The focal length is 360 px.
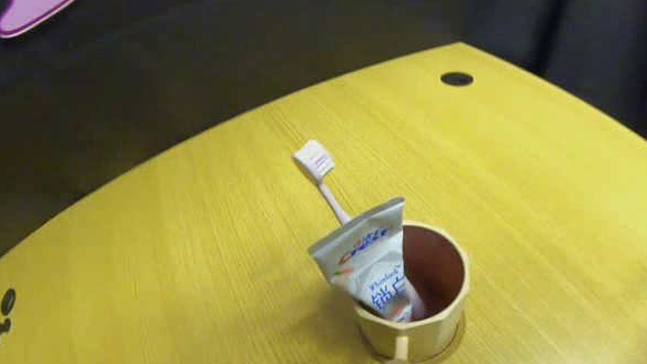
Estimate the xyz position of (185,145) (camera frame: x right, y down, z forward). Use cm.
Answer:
(-21.8, -6.9, 53.3)

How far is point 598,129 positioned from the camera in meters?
0.401

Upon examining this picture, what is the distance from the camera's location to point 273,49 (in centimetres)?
46.6

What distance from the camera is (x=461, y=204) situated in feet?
1.155

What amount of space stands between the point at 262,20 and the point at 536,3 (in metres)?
0.536

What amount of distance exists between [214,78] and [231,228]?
0.235 metres

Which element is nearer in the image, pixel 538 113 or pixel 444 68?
pixel 538 113

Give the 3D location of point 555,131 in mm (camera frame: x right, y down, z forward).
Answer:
(312, -91, 411)

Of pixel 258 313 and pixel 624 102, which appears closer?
pixel 258 313

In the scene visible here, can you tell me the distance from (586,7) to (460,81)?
0.384m

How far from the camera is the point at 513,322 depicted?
247 mm

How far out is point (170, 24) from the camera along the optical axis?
1.207 ft

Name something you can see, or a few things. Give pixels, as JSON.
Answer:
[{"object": "cup", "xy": [415, 299]}]

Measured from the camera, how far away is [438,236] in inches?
8.50

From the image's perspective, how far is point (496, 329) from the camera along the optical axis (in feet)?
0.810

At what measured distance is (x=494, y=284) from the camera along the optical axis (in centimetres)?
27.8

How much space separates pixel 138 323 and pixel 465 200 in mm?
388

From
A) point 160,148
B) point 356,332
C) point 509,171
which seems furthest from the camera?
point 160,148
